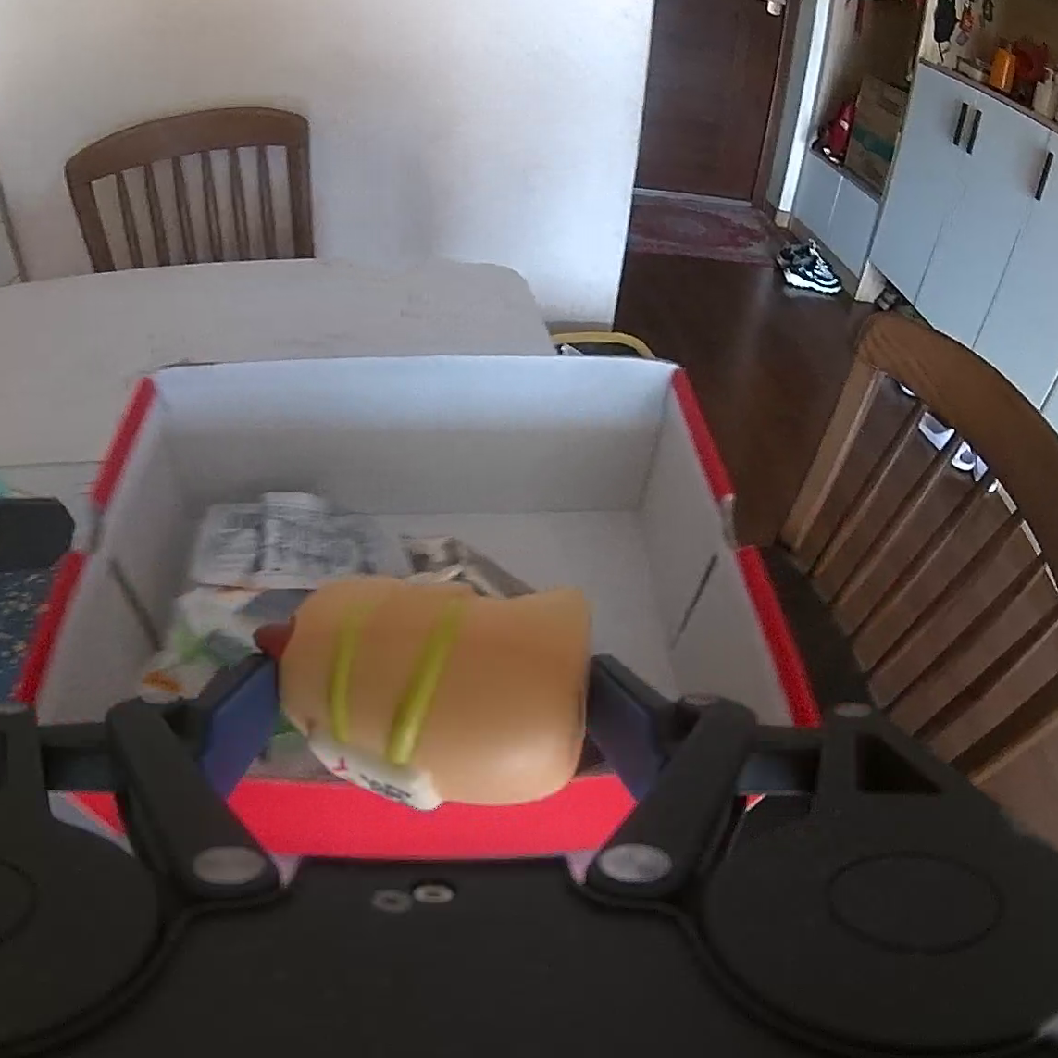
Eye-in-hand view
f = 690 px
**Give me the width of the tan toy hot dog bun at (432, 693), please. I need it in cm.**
5.6cm.

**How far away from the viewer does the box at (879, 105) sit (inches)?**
69.4in.

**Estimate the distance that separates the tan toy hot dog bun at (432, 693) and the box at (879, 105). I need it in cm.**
271.0cm.

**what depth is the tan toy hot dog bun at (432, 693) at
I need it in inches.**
4.5in.

